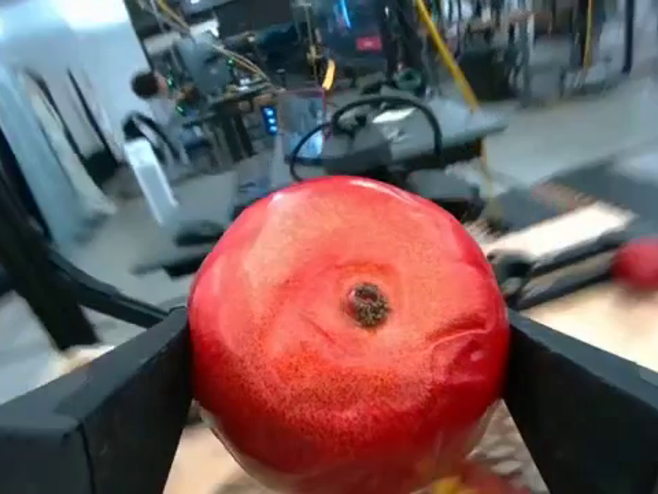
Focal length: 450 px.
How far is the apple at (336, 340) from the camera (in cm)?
9.3
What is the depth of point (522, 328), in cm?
9.3
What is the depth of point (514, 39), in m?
4.658
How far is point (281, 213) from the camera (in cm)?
9.9
